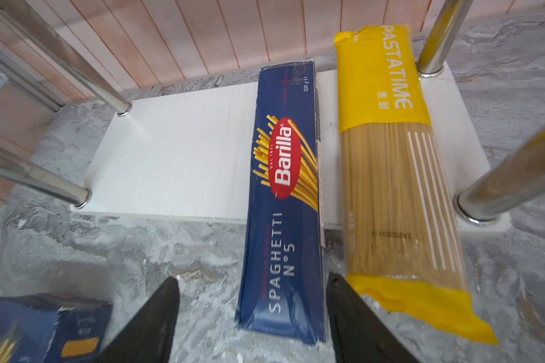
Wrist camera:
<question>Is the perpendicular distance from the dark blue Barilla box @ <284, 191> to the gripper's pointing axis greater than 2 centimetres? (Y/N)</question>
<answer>Y</answer>
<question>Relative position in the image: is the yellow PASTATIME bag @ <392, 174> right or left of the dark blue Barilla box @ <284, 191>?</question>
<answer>right</answer>
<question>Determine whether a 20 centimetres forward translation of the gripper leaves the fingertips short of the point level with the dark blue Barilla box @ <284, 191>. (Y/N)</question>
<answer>N</answer>
